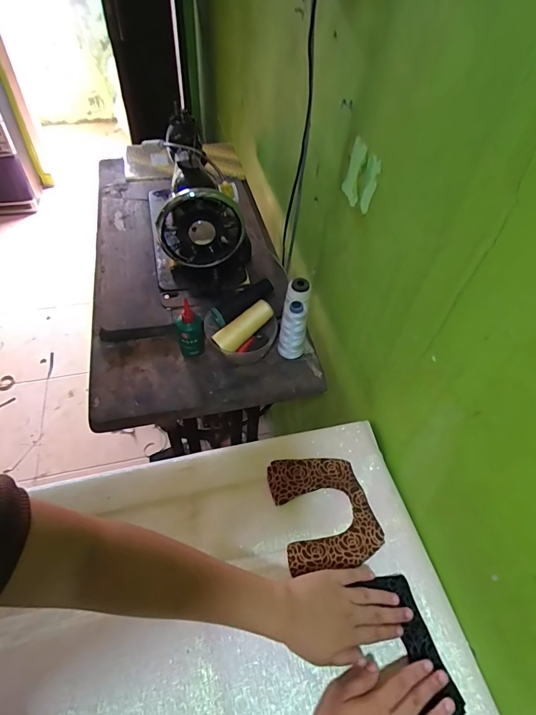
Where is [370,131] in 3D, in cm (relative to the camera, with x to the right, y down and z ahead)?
(13.4, -29.4, 51.5)

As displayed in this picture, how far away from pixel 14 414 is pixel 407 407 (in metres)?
1.376

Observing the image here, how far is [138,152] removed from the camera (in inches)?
43.30

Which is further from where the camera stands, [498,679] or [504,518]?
[498,679]

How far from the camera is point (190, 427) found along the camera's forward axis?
3.859ft

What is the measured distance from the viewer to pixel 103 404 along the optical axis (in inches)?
25.08

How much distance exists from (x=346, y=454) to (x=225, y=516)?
19.7cm

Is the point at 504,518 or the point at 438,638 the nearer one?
the point at 504,518

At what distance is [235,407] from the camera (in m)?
0.650

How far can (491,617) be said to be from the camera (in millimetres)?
416

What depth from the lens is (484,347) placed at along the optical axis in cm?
36.7

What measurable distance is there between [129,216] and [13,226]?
1.468 metres

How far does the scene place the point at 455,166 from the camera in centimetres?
37.4

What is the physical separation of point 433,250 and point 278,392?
1.123ft

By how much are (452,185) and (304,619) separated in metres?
0.443

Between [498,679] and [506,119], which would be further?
[498,679]

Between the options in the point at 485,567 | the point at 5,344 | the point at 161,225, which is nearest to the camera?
the point at 485,567

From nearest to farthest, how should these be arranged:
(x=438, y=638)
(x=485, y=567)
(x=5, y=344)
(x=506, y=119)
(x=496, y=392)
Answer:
(x=506, y=119)
(x=496, y=392)
(x=485, y=567)
(x=438, y=638)
(x=5, y=344)

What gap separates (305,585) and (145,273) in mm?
628

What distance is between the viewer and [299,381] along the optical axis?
687 mm

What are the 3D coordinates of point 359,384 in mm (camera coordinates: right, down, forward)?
(160, 48, 693)

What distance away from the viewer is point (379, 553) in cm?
50.7

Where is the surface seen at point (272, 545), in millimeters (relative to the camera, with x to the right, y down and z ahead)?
(5, 241, 508)
